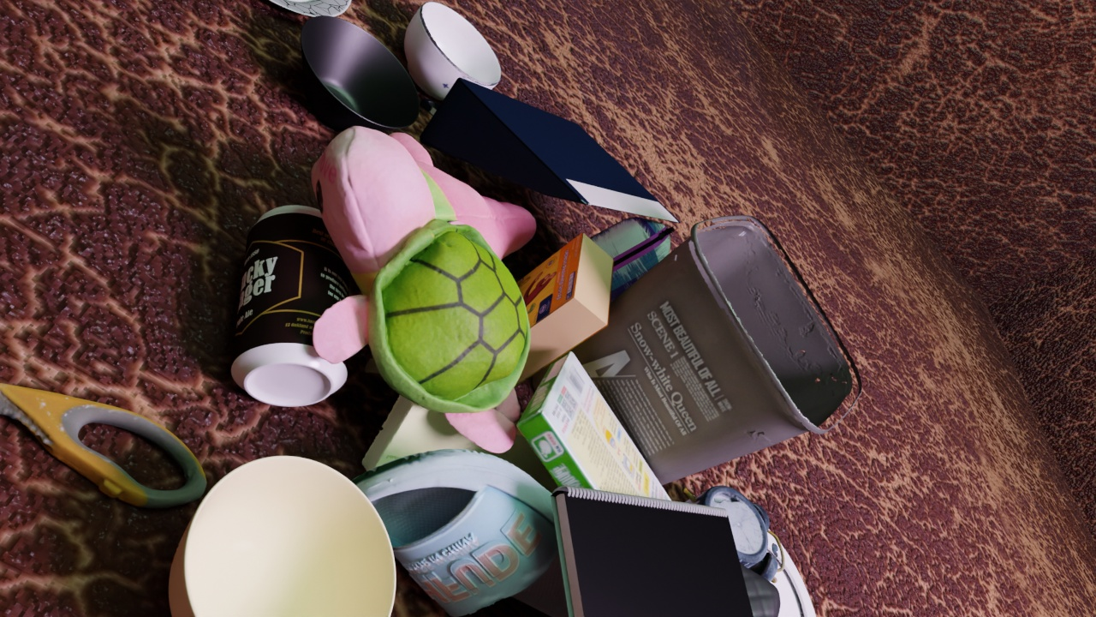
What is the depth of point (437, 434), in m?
0.571
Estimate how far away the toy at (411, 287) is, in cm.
54.0
